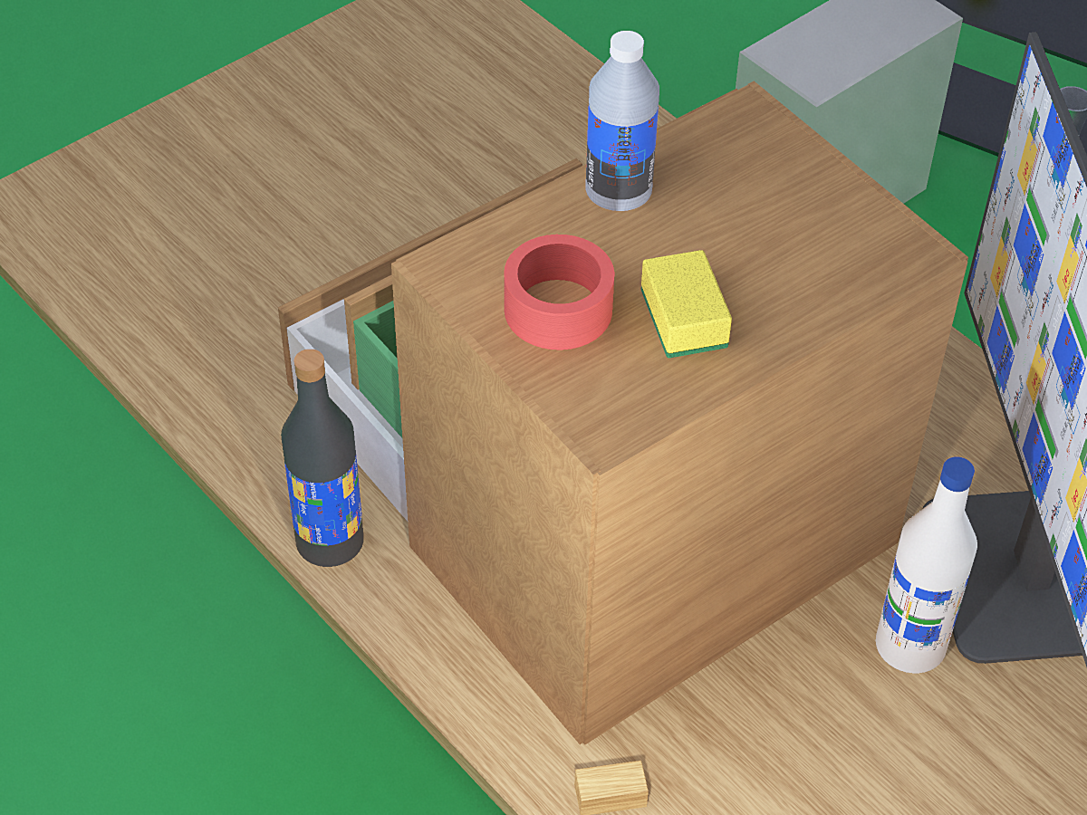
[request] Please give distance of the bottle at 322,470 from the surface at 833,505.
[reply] 2 ft
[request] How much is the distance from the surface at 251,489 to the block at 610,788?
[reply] 2 ft
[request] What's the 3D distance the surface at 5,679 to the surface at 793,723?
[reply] 5 ft
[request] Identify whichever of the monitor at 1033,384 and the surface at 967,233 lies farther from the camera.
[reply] the surface at 967,233
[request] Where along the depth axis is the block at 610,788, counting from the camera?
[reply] 7 ft
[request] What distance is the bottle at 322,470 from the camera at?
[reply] 7 ft
